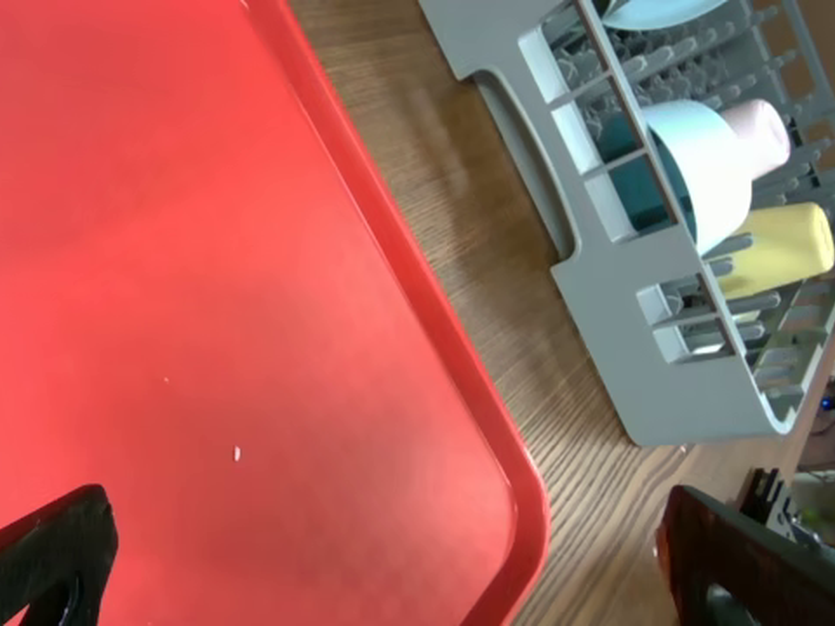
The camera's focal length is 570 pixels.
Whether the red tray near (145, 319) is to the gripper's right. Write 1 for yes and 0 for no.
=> 0
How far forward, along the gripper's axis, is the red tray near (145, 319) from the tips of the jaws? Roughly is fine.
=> The red tray near (145, 319) is 6 inches ahead.
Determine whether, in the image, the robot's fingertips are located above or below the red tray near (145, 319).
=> The robot's fingertips appear below the red tray near (145, 319) in the image.
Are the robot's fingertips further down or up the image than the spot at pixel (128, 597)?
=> The robot's fingertips are further up in the image.
